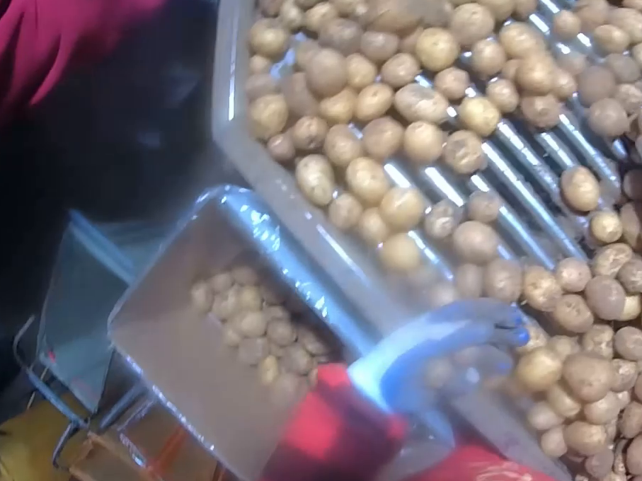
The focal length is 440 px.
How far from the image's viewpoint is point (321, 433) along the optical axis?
348 millimetres

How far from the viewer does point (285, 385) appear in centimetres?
70.2

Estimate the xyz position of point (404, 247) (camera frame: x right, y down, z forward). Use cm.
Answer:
(8.4, 0.7, 43.3)

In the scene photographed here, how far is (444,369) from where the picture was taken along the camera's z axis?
35.1 cm

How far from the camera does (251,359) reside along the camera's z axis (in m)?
0.702

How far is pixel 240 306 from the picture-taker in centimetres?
72.0

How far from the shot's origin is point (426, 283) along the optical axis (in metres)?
0.435

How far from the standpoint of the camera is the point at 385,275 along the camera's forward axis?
0.448 metres

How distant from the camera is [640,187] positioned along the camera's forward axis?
0.363 meters

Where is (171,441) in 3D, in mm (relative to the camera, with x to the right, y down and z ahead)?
(-347, 411, 837)

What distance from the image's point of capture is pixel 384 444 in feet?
1.147
